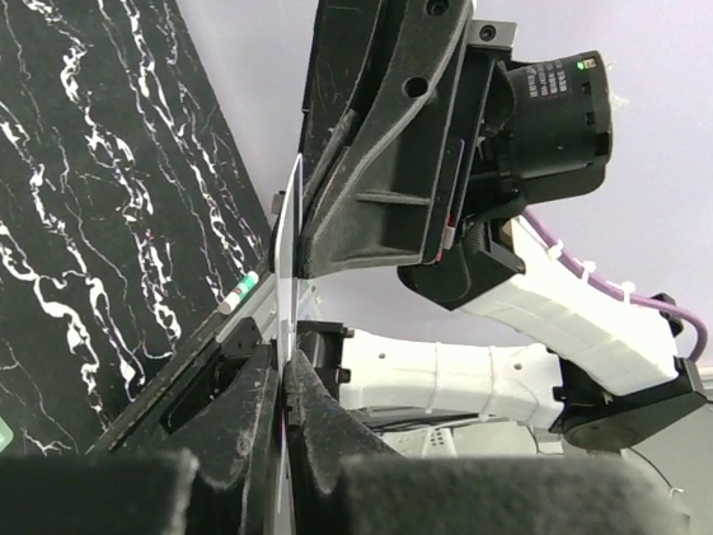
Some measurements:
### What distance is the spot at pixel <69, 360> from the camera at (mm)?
400mm.

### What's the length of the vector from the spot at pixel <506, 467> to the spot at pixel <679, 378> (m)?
0.47m.

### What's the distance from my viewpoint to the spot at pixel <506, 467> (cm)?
3cm.

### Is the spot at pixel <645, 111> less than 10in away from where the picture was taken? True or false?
False.

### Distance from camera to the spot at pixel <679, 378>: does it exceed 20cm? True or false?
True.

